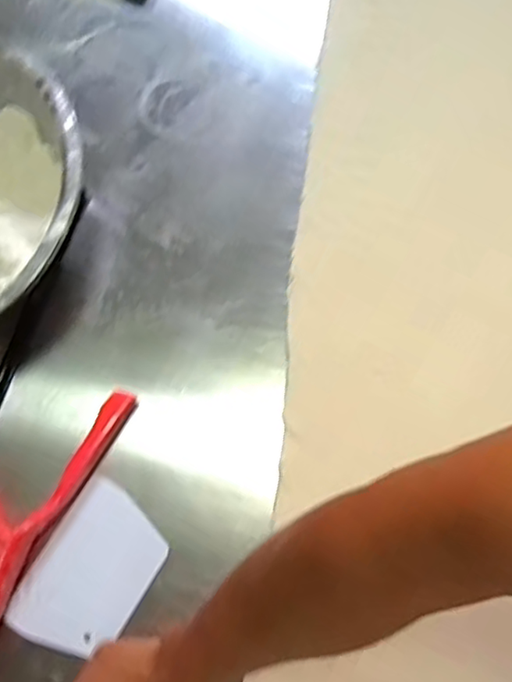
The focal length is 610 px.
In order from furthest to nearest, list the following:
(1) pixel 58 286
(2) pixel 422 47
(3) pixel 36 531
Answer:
(2) pixel 422 47 → (1) pixel 58 286 → (3) pixel 36 531

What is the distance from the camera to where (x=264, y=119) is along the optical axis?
71.1 cm

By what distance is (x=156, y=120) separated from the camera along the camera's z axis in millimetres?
719

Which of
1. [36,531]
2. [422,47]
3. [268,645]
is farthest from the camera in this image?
[422,47]

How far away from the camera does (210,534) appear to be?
561 millimetres

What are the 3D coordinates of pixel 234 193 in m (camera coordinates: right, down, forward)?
(-0.024, -0.158, 0.684)

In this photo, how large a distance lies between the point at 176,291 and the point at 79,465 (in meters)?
0.21

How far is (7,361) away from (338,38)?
523mm

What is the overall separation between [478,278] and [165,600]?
0.45 meters

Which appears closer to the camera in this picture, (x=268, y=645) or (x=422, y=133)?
(x=268, y=645)

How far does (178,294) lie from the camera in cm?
65.3

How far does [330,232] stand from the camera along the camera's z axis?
2.163 feet

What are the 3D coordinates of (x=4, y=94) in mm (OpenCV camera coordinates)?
(-269, -260, 672)

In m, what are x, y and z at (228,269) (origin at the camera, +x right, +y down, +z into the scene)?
(-0.030, -0.073, 0.662)

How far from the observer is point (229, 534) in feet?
1.83

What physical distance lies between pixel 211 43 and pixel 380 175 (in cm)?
26.8

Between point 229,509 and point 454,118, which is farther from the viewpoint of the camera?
point 454,118

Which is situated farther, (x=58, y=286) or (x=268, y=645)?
(x=58, y=286)

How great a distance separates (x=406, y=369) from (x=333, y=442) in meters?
0.10

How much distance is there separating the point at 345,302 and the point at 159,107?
0.32 metres

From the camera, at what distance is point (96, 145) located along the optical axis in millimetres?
717

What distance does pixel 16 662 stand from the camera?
534mm

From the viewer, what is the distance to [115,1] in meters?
0.79
